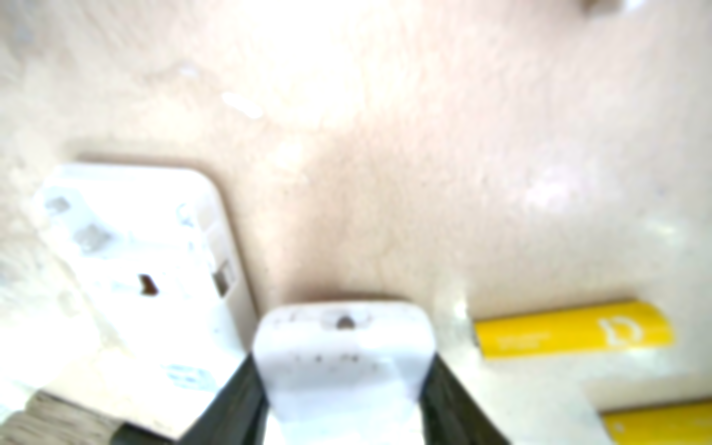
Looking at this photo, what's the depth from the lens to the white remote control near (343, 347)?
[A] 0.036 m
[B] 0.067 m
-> B
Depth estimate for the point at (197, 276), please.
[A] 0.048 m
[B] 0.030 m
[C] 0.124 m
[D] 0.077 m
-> D
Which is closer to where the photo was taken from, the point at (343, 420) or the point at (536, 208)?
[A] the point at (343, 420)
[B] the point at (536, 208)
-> B
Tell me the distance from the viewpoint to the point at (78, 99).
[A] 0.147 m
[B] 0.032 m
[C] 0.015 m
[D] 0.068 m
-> D
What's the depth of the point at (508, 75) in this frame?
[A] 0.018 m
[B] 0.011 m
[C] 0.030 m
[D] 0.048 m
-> D
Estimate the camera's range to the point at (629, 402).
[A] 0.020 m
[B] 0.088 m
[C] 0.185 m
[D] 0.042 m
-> B
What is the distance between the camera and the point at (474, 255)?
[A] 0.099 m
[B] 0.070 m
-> B
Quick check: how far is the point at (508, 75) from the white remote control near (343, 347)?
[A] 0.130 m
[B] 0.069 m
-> B
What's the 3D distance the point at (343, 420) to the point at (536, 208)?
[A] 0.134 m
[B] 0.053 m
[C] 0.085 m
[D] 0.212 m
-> C
